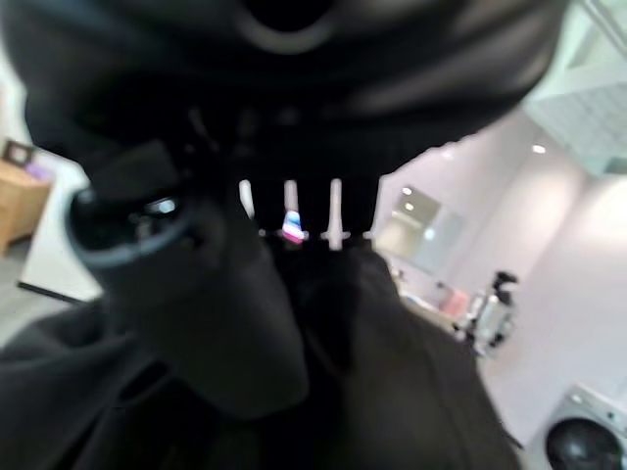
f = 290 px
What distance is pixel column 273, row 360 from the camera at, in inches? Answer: 2.8 inches from the camera.
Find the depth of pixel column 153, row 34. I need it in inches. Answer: 1.7 inches, roughly.
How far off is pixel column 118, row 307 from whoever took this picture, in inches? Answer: Estimated at 2.4 inches.
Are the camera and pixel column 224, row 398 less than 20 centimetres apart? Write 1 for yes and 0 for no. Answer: 1
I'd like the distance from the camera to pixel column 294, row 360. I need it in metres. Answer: It's about 0.074 metres away.
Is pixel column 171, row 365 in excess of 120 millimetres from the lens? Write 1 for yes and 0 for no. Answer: 0
